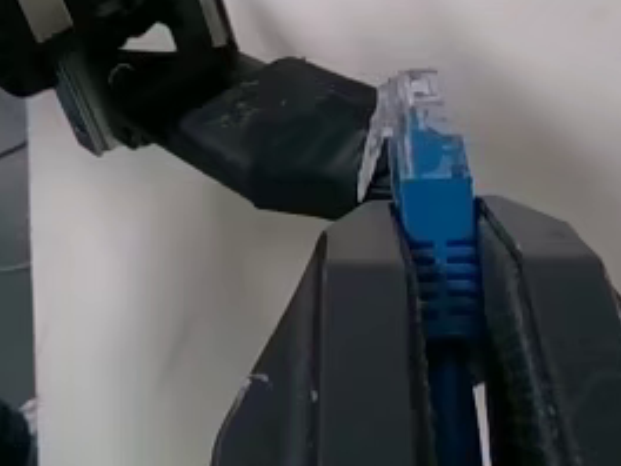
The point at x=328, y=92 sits 16.3 centimetres from the camera.
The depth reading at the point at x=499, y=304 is 7.8 centimetres.
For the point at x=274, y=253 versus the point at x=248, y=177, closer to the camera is the point at x=248, y=177.
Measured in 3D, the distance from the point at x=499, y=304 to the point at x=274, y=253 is 13.5 centimetres.
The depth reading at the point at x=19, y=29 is 16.8 centimetres.
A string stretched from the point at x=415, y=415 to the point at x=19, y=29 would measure 12.9 centimetres.
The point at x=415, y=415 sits 6.5 centimetres from the camera.
